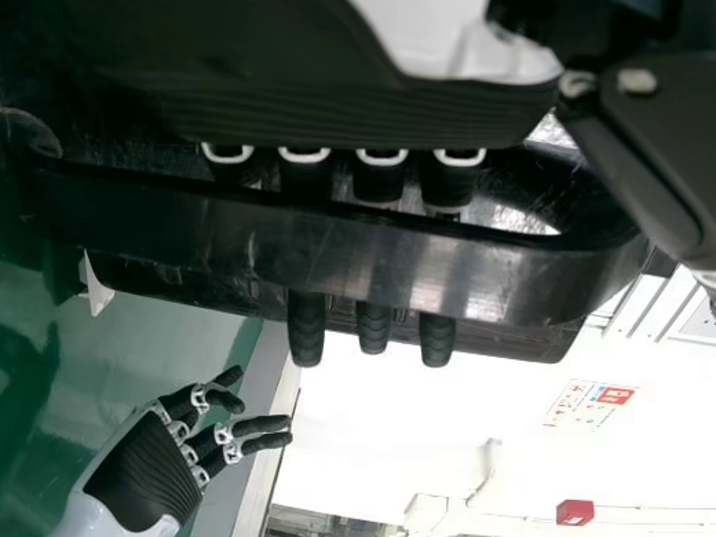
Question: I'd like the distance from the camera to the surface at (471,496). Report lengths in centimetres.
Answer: about 85.8 centimetres

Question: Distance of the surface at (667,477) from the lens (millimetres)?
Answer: about 876 millimetres

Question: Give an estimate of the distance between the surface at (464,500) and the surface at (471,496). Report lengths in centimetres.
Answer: about 1.4 centimetres

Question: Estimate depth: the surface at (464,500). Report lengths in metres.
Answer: about 0.857 metres

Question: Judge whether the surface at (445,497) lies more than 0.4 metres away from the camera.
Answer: yes

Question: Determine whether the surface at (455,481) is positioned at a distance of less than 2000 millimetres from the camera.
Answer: yes

